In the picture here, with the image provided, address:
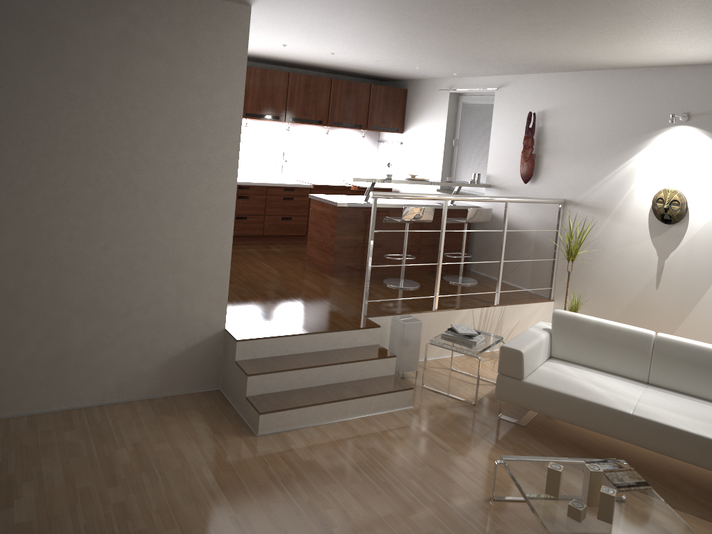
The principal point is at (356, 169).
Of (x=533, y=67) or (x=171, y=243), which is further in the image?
(x=533, y=67)

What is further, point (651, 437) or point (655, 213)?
point (655, 213)

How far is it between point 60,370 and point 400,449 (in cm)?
224

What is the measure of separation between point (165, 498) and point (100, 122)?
2243 millimetres

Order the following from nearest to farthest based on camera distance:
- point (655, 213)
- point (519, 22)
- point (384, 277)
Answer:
point (519, 22)
point (655, 213)
point (384, 277)

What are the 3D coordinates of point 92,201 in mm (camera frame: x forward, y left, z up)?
(3934, 1705, -209)

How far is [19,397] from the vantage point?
151 inches

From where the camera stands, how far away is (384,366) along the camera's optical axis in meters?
4.63

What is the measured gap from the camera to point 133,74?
3985 mm

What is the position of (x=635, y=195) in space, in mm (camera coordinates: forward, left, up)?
(5537, -2545, -238)

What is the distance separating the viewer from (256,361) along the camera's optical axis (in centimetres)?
430

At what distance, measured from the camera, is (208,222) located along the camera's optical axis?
4.34 metres

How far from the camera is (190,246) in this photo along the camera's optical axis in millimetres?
4289

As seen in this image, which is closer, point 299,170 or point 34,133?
point 34,133

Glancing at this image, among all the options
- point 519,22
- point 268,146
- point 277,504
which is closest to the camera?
point 277,504

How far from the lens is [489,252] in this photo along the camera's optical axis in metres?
7.12

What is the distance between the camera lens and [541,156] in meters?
6.51

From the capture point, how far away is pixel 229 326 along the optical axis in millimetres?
4532

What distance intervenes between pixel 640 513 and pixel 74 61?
4013mm

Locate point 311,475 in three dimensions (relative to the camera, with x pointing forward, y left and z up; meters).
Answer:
(3.47, 0.26, -1.74)

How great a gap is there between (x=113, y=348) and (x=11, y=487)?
1.07 metres

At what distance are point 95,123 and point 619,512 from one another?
12.0 feet

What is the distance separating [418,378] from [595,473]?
7.15 ft
